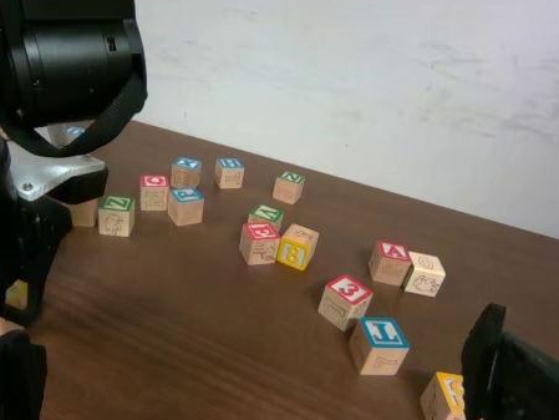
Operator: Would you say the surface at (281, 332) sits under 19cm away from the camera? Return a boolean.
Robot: false
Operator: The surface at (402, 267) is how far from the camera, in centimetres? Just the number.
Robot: 41.4
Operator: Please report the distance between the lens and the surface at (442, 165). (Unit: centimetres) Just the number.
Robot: 59.4
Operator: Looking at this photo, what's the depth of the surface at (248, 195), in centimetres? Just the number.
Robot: 53.0
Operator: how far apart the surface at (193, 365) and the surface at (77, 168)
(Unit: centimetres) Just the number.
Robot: 16.1
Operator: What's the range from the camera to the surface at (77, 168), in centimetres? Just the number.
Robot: 25.9
